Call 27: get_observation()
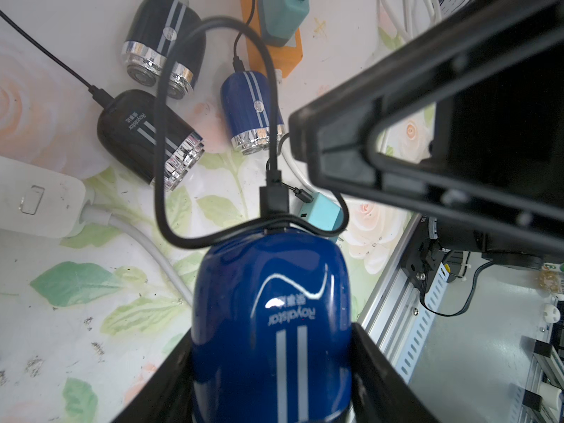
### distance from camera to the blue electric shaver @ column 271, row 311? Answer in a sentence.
From where the picture was taken, the blue electric shaver @ column 271, row 311 is about 6.9 centimetres away.

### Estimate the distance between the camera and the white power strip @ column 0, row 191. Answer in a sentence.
The white power strip @ column 0, row 191 appears at a camera distance of 14.1 centimetres.

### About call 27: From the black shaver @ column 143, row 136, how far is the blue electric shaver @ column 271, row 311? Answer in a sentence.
The 3D distance between the black shaver @ column 143, row 136 and the blue electric shaver @ column 271, row 311 comes to 16.5 centimetres.

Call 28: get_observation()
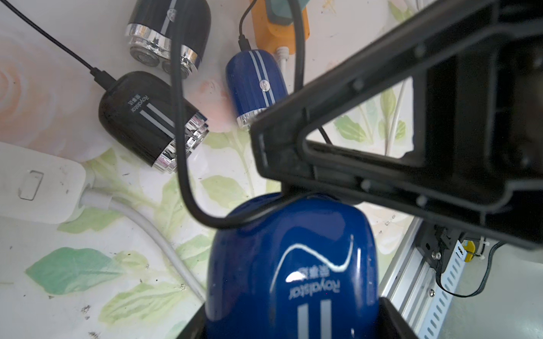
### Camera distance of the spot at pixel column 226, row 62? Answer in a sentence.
The distance from the camera to the spot at pixel column 226, row 62 is 25.8 centimetres.

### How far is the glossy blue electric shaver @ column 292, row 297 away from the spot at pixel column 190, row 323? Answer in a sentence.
The segment joining the glossy blue electric shaver @ column 292, row 297 and the spot at pixel column 190, row 323 has a length of 3.1 centimetres.

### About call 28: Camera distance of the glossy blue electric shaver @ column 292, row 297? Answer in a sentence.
Looking through the camera, the glossy blue electric shaver @ column 292, row 297 is about 6.9 centimetres away.

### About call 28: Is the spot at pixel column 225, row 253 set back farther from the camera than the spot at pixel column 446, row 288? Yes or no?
no

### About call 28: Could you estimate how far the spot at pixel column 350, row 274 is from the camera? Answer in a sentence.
In camera coordinates, the spot at pixel column 350, row 274 has a depth of 7.1 centimetres.

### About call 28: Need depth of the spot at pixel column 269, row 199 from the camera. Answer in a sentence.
The distance from the camera to the spot at pixel column 269, row 199 is 7.9 centimetres.

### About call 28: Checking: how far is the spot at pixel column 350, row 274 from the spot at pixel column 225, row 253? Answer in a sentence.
Measured in 3D, the distance from the spot at pixel column 350, row 274 to the spot at pixel column 225, row 253 is 3.6 centimetres.

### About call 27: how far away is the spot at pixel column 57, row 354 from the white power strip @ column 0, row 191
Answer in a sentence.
In the real scene, the white power strip @ column 0, row 191 and the spot at pixel column 57, row 354 are separated by 11.3 centimetres, point to point.

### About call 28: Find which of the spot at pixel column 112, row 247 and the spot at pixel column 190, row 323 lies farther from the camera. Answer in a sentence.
Of the spot at pixel column 112, row 247 and the spot at pixel column 190, row 323, the one sitting further away is the spot at pixel column 112, row 247.

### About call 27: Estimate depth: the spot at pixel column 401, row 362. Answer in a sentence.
The spot at pixel column 401, row 362 is at a depth of 34.4 centimetres.

